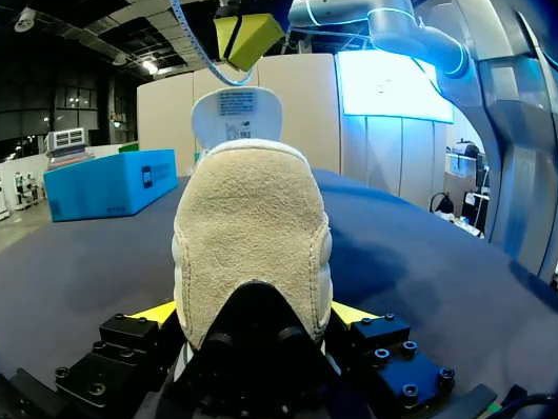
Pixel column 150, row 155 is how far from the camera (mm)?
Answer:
507 millimetres.
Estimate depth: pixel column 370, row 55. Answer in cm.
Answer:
156.4 centimetres.
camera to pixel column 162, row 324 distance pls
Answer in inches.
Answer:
3.0 inches.
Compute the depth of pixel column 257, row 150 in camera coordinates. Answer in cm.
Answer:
9.1 centimetres.
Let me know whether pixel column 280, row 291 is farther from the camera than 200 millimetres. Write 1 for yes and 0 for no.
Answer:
0
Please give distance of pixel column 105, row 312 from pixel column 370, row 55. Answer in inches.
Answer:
91.2 inches.
